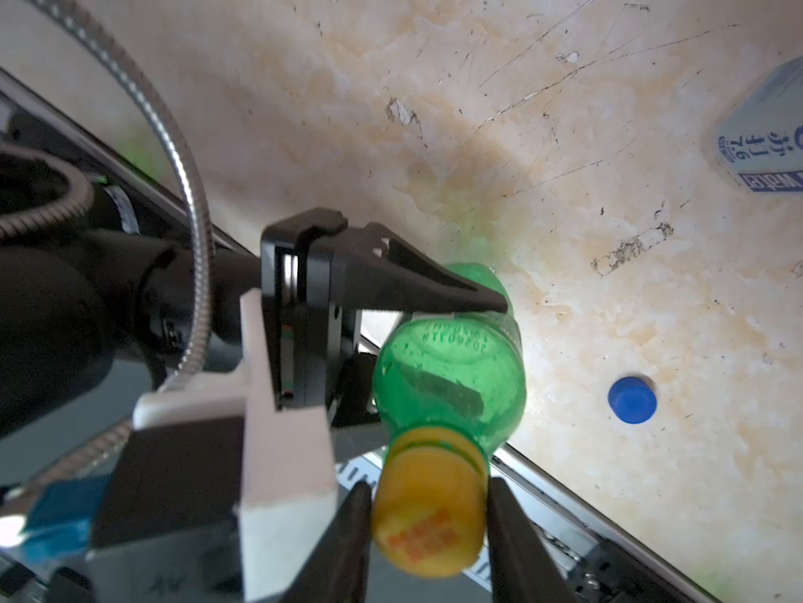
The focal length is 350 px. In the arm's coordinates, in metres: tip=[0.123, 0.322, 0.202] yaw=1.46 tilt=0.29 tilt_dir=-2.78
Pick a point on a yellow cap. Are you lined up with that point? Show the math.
Yellow cap: pixel (429, 540)
Going straight down, the gripper lands at: (431, 504)
Offset right in the picture ≈ 0.002 m
Offset up in the picture ≈ 0.002 m
Picture right, in the arm's axes = (cos(yaw), sin(yaw)) = (cos(1.46), sin(1.46)) = (0.111, 0.994)
Picture up, in the arm's axes = (-sin(yaw), cos(yaw)) = (-0.994, 0.111)
Move = offset right × picture right + offset up × picture up = 0.002 × (0.111, 0.994) + 0.002 × (-0.994, 0.111) = (-0.002, 0.002) m
New position = tip + move = (0.123, 0.322) + (-0.002, 0.002) = (0.121, 0.324) m
Distance to move = √((-0.002)² + 0.002²) = 0.003 m
Lined up (within 0.02 m)? 0.003 < 0.02, so yes
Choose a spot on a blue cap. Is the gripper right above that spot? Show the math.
Blue cap: pixel (632, 399)
Going straight down, the gripper lands at: (431, 504)
Offset right in the picture ≈ 0.132 m
Offset up in the picture ≈ -0.052 m (as if seen from straight overhead; perspective puts the point's pixel above the landing spot)
Picture right, in the arm's axes = (cos(yaw), sin(yaw)) = (cos(1.46), sin(1.46)) = (0.111, 0.994)
Picture up, in the arm's axes = (-sin(yaw), cos(yaw)) = (-0.994, 0.111)
Move = offset right × picture right + offset up × picture up = 0.132 × (0.111, 0.994) + (-0.052) × (-0.994, 0.111) = (0.066, 0.125) m
New position = tip + move = (0.123, 0.322) + (0.066, 0.125) = (0.189, 0.447) m
Distance to move = √(0.066² + 0.125²) = 0.141 m
Lined up (within 0.02 m)? 0.141 ≥ 0.02, so no
